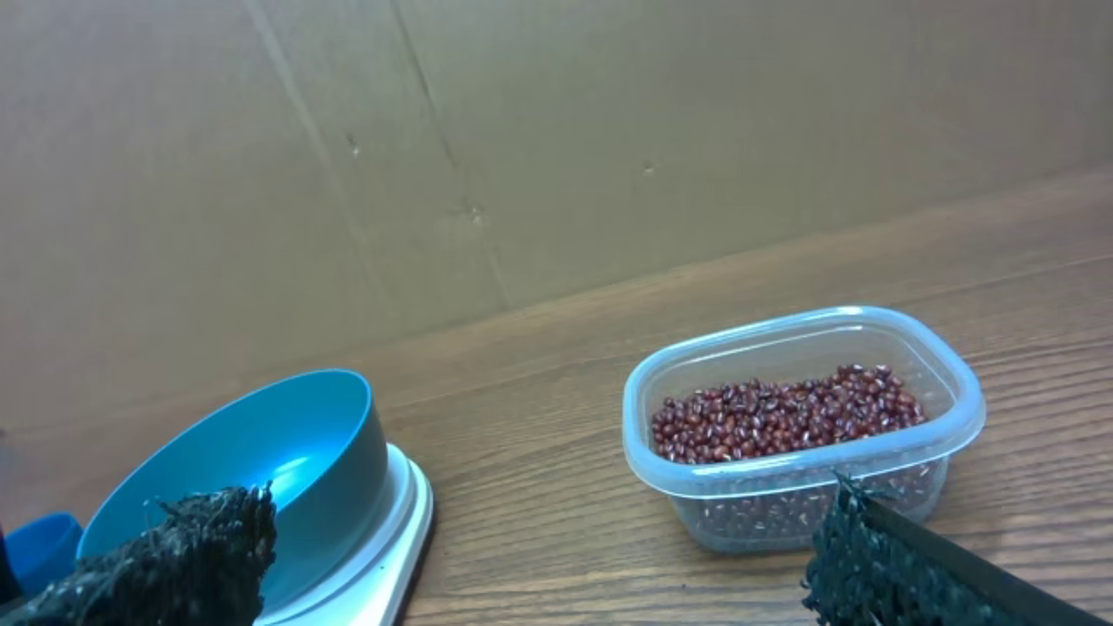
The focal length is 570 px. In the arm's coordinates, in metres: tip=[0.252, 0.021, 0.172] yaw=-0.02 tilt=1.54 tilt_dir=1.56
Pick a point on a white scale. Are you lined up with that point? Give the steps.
White scale: at (357, 597)
Going straight down, the gripper lands: below the image
Gap right in the image ≈ -0.166 m
Gap up in the image ≈ 0.139 m
Image right, in the arm's axes = (cos(yaw), sin(yaw)) = (cos(-0.02), sin(-0.02)) = (1.000, -0.020)
Image up, in the arm's axes = (-sin(yaw), cos(yaw)) = (0.020, 1.000)
Move = gap right · image right + gap up · image up = -0.166 · (1.000, -0.020) + 0.139 · (0.020, 1.000) = (-0.163, 0.142) m
Goal = tip + move = (0.252, 0.021) + (-0.163, 0.142) = (0.089, 0.163) m
Distance to move = √((-0.163)² + 0.142²) = 0.216 m
Lined up (within 0.02 m)? 0.216 ≥ 0.02, so no
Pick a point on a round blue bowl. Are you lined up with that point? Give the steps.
Round blue bowl: at (296, 437)
Going straight down, the gripper lands: below the image
Gap right in the image ≈ -0.233 m
Gap up in the image ≈ 0.252 m
Image right, in the arm's axes = (cos(yaw), sin(yaw)) = (cos(-0.02), sin(-0.02)) = (1.000, -0.020)
Image up, in the arm's axes = (-sin(yaw), cos(yaw)) = (0.020, 1.000)
Move = gap right · image right + gap up · image up = -0.233 · (1.000, -0.020) + 0.252 · (0.020, 1.000) = (-0.228, 0.257) m
Goal = tip + move = (0.252, 0.021) + (-0.228, 0.257) = (0.024, 0.278) m
Distance to move = √((-0.228)² + 0.257²) = 0.344 m
Lined up (within 0.02 m)? 0.344 ≥ 0.02, so no
